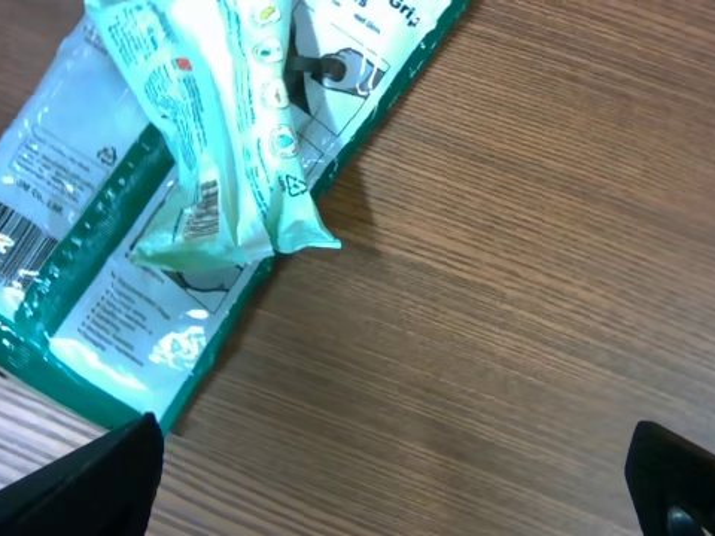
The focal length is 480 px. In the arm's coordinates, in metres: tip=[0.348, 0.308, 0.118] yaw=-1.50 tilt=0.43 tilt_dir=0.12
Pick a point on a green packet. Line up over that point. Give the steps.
Green packet: pixel (103, 326)
Spot straight below the gripper: (401, 342)
Offset right in the picture ≈ -0.133 m
Offset up in the picture ≈ 0.006 m
Picture right, in the arm's axes = (cos(yaw), sin(yaw)) = (cos(-1.50), sin(-1.50)) = (0.071, -0.997)
Picture up, in the arm's axes = (-sin(yaw), cos(yaw)) = (0.997, 0.071)
Move = offset right × picture right + offset up × picture up = -0.133 × (0.071, -0.997) + 0.006 × (0.997, 0.071) = (-0.003, 0.133) m
Target = tip + move = (0.348, 0.308) + (-0.003, 0.133) = (0.345, 0.441) m
Distance to move = √((-0.003)² + 0.133²) = 0.133 m
Lined up before the move (within 0.02 m)? 0.133 ≥ 0.02, so no
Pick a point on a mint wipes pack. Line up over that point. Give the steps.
Mint wipes pack: pixel (206, 106)
Spot straight below the gripper: (401, 342)
Offset right in the picture ≈ -0.076 m
Offset up in the picture ≈ 0.096 m
Picture right, in the arm's axes = (cos(yaw), sin(yaw)) = (cos(-1.50), sin(-1.50)) = (0.071, -0.997)
Picture up, in the arm's axes = (-sin(yaw), cos(yaw)) = (0.997, 0.071)
Move = offset right × picture right + offset up × picture up = -0.076 × (0.071, -0.997) + 0.096 × (0.997, 0.071) = (0.090, 0.083) m
Target = tip + move = (0.348, 0.308) + (0.090, 0.083) = (0.438, 0.391) m
Distance to move = √(0.090² + 0.083²) = 0.122 m
Lined up before the move (within 0.02 m)? 0.122 ≥ 0.02, so no
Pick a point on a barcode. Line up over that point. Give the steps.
Barcode: pixel (3, 243)
Spot straight below the gripper: (401, 342)
Offset right in the picture ≈ -0.176 m
Offset up in the picture ≈ 0.043 m
Picture right, in the arm's axes = (cos(yaw), sin(yaw)) = (cos(-1.50), sin(-1.50)) = (0.071, -0.997)
Picture up, in the arm's axes = (-sin(yaw), cos(yaw)) = (0.997, 0.071)
Move = offset right × picture right + offset up × picture up = -0.176 × (0.071, -0.997) + 0.043 × (0.997, 0.071) = (0.030, 0.179) m
Target = tip + move = (0.348, 0.308) + (0.030, 0.179) = (0.378, 0.487) m
Distance to move = √(0.030² + 0.179²) = 0.181 m
Lined up before the move (within 0.02 m)? 0.181 ≥ 0.02, so no
